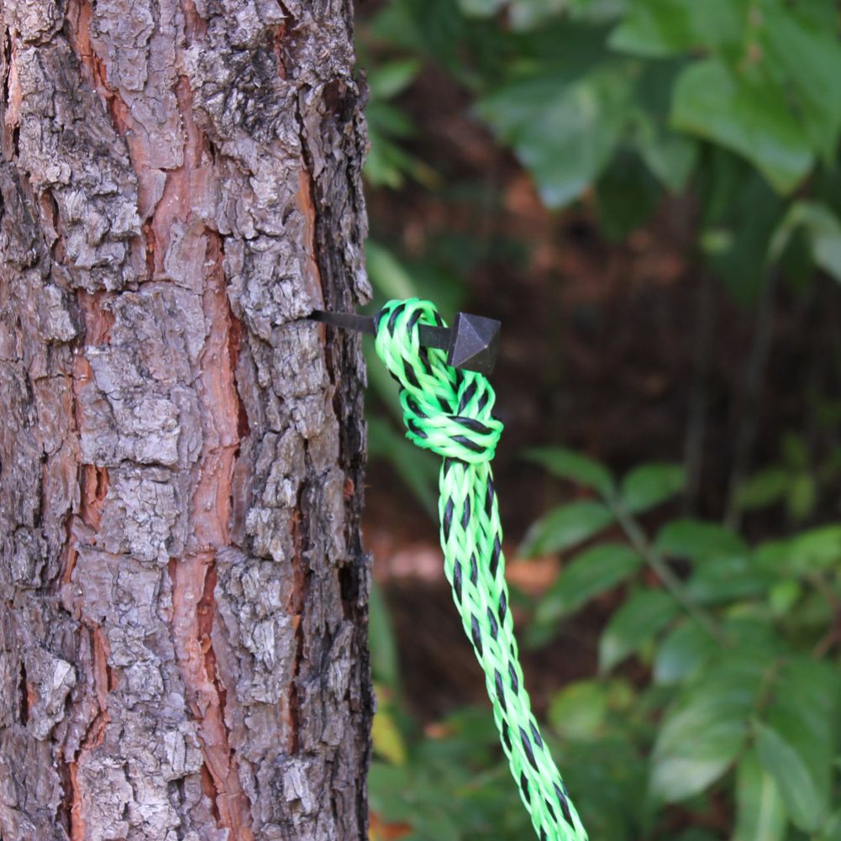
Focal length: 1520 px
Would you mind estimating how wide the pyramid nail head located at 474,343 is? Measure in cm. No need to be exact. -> 2 cm
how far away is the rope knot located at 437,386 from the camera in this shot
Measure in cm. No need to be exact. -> 51 cm
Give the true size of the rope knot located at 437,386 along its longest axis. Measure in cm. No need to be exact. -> 6 cm
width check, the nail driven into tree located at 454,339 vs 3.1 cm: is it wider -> no
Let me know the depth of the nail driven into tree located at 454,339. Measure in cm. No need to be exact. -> 49 cm
